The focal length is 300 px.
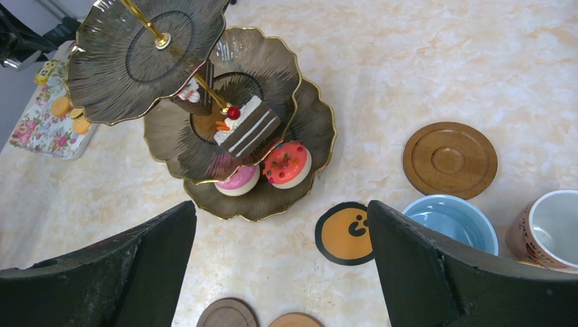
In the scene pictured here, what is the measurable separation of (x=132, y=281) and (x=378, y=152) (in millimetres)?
377

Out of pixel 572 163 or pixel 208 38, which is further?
pixel 572 163

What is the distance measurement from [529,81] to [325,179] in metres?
0.309

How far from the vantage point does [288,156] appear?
0.401m

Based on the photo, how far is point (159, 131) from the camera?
0.360 metres

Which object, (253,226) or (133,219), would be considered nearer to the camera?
(253,226)

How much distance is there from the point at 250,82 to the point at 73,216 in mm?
426

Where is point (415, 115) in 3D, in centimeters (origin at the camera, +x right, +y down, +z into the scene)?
(18.2, -7.2, 42.3)

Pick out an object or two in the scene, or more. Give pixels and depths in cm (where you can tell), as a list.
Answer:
- layered slice (247, 129): 29.9 cm
- orange-brown mug (553, 227): 30.1 cm
- pink cake (236, 181)
- orange cake (288, 163): 39.5 cm

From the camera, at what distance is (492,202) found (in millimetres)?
354

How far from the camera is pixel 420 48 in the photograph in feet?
1.522

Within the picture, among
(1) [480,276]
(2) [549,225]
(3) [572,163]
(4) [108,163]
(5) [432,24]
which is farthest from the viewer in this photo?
(4) [108,163]

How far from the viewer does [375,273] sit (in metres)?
0.359

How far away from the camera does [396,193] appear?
0.389m

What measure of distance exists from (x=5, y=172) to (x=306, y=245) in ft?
2.214

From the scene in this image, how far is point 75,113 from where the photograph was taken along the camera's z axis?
23.98 inches

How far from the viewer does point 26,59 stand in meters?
0.576

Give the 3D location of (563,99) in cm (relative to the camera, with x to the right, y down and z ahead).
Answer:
(35.6, -8.6, 37.8)
